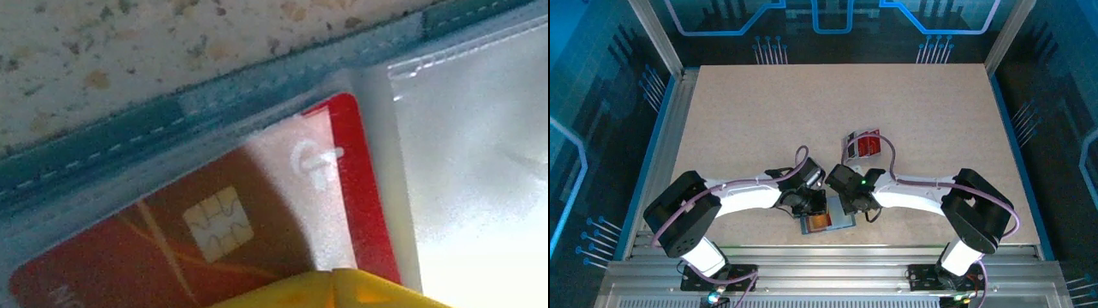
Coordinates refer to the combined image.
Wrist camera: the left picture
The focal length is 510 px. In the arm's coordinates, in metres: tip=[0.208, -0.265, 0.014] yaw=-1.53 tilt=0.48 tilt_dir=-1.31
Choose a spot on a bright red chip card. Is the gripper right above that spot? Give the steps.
Bright red chip card: pixel (179, 246)
Where the gripper would land: (318, 280)
Error right in the picture ~ -0.025 m
Error up in the picture ~ 0.018 m
Picture right, in the arm's axes = (cos(yaw), sin(yaw)) = (cos(-1.53), sin(-1.53)) = (0.041, -0.999)
Picture up, in the arm's axes = (-sin(yaw), cos(yaw)) = (0.999, 0.041)
Move = error right * picture right + error up * picture up = -0.025 * (0.041, -0.999) + 0.018 * (0.999, 0.041) = (0.017, 0.026) m
Goal = tip + move = (0.208, -0.265) + (0.017, 0.026) = (0.225, -0.239) m
Length of the move = sqrt(0.017**2 + 0.026**2) = 0.031 m
Lined up (within 0.02 m)? 0.031 >= 0.02, so no
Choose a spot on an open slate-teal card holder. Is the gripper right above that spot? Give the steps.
Open slate-teal card holder: pixel (295, 78)
Where the gripper would land: (318, 280)
Error right in the picture ~ -0.002 m
Error up in the picture ~ 0.040 m
Picture right, in the arm's axes = (cos(yaw), sin(yaw)) = (cos(-1.53), sin(-1.53)) = (0.041, -0.999)
Picture up, in the arm's axes = (-sin(yaw), cos(yaw)) = (0.999, 0.041)
Move = error right * picture right + error up * picture up = -0.002 * (0.041, -0.999) + 0.040 * (0.999, 0.041) = (0.040, 0.004) m
Goal = tip + move = (0.208, -0.265) + (0.040, 0.004) = (0.248, -0.261) m
Length of the move = sqrt(0.040**2 + 0.004**2) = 0.040 m
Lined up (within 0.02 m)? 0.040 >= 0.02, so no
